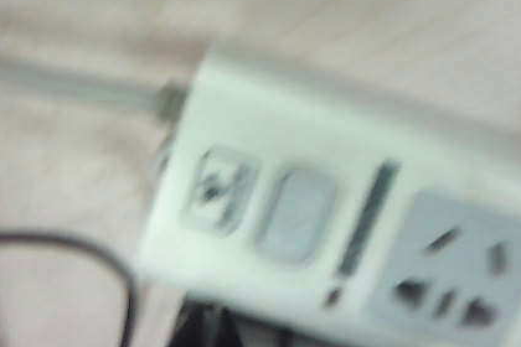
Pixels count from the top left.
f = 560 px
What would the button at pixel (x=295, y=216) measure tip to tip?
2.3 cm
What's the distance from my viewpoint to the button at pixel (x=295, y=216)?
12.8 cm
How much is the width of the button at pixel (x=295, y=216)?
1.4 cm
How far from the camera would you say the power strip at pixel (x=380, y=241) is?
12.9 cm
